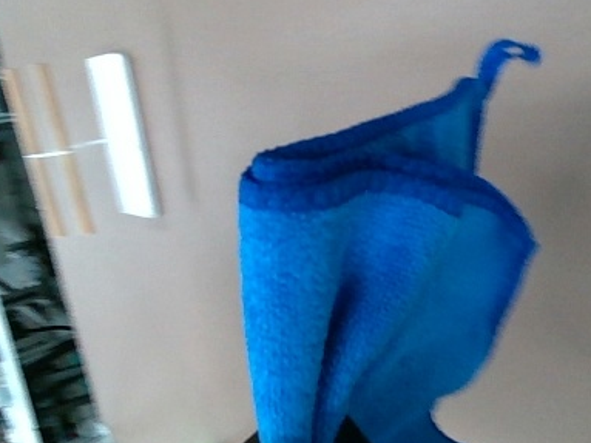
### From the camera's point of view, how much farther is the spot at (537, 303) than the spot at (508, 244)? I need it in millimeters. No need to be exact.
~296 mm

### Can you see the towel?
yes

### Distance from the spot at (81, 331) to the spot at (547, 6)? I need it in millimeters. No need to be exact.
~1319 mm

